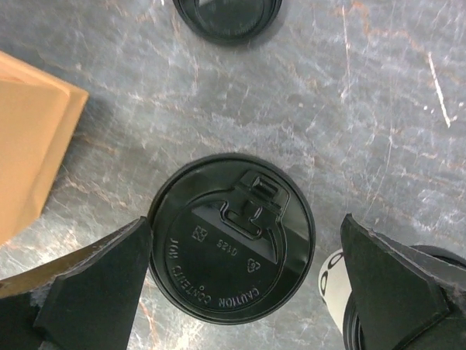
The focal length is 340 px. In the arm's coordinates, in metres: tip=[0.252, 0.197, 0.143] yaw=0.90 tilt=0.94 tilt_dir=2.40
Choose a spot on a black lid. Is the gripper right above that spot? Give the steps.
Black lid: pixel (231, 216)
Spot straight below the gripper: (244, 223)
Offset right in the image ~ -0.006 m
Offset up in the image ~ 0.003 m
Image right, in the arm's axes = (cos(yaw), sin(yaw)) = (cos(0.90), sin(0.90)) = (0.622, 0.783)
Image up, in the arm's axes = (-sin(yaw), cos(yaw)) = (-0.783, 0.622)
Move = offset right * image right + offset up * image up = -0.006 * (0.622, 0.783) + 0.003 * (-0.783, 0.622) = (-0.006, -0.003) m
Goal = tip + move = (0.252, 0.197) + (-0.006, -0.003) = (0.246, 0.194) m
Length of the move = sqrt((-0.006)**2 + (-0.003)**2) = 0.007 m
Lined up (within 0.02 m)? 0.007 < 0.02, so yes
